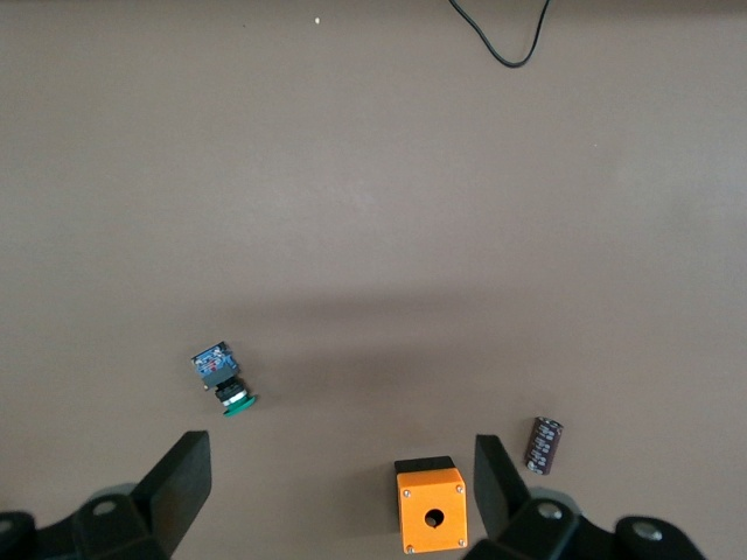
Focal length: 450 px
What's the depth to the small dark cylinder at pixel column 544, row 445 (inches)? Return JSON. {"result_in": 21.5}
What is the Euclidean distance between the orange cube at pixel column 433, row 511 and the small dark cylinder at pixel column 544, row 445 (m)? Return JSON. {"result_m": 0.157}
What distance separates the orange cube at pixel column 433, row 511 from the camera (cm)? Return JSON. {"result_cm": 51.0}
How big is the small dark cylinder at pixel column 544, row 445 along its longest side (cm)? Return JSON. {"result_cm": 6.9}
